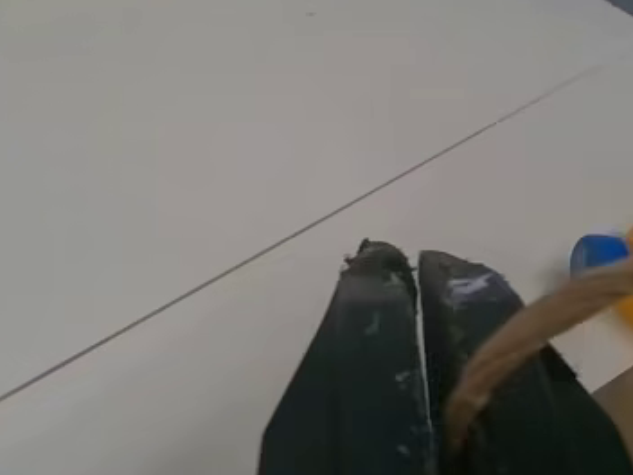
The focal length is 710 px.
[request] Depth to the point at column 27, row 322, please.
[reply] 27.1 cm.
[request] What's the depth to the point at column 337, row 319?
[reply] 7.4 cm.
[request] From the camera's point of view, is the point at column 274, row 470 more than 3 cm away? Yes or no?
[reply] Yes.
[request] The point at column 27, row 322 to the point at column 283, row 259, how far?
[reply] 10.8 cm.
